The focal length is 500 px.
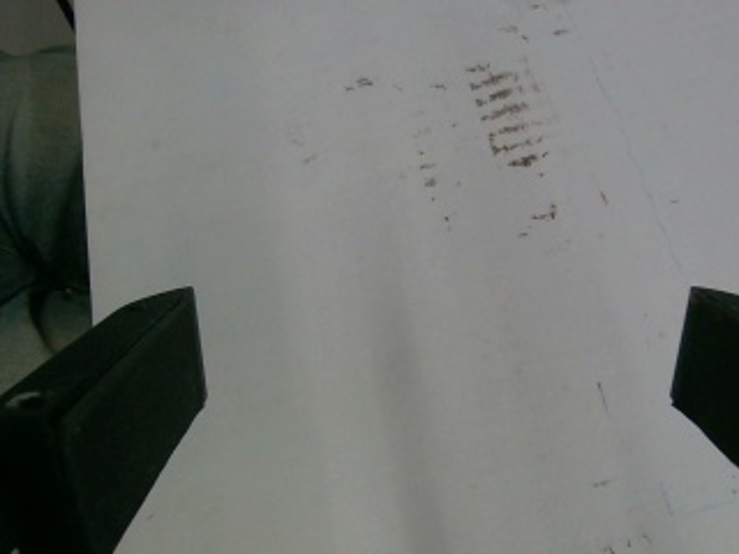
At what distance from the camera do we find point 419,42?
300mm

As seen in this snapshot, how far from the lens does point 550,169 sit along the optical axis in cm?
27.4

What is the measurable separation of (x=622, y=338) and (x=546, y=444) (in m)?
0.066

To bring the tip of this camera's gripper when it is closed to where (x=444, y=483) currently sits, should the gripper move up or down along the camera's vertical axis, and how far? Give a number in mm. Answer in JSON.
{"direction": "down", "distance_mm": 89}

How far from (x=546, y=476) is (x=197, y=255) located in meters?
0.203

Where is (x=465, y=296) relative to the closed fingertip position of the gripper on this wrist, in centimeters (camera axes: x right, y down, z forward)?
(3.5, 0.4, 14.3)

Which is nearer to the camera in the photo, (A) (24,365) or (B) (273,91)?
(B) (273,91)

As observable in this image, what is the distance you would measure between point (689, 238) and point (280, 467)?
0.240 meters

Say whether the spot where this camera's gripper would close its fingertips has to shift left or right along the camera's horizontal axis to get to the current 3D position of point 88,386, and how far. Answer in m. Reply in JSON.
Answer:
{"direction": "left", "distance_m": 0.049}

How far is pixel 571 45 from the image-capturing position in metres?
0.298

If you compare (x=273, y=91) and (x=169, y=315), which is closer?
(x=169, y=315)

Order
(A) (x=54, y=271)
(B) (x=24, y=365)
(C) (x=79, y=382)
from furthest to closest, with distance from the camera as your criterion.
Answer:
(A) (x=54, y=271) → (B) (x=24, y=365) → (C) (x=79, y=382)

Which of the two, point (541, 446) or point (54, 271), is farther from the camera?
point (54, 271)

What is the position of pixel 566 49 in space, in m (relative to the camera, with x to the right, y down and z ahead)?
(0.120, -0.138, 0.297)

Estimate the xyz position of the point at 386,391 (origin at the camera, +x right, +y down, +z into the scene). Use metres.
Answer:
(0.009, 0.055, 0.242)

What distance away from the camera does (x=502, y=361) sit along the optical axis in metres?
0.244

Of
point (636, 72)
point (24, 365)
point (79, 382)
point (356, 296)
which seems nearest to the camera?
point (79, 382)

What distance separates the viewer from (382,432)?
0.236 meters

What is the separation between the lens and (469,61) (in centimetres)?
29.5

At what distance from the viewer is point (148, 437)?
0.077 meters

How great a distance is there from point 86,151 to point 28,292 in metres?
0.199

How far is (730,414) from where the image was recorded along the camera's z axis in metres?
0.081

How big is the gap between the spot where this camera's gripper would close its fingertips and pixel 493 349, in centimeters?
14.6

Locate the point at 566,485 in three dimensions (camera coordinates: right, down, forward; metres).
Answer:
(0.091, 0.097, 0.227)

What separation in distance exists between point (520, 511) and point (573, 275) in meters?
0.118

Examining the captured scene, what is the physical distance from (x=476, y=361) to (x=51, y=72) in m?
0.433

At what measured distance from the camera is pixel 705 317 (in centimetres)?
8.5
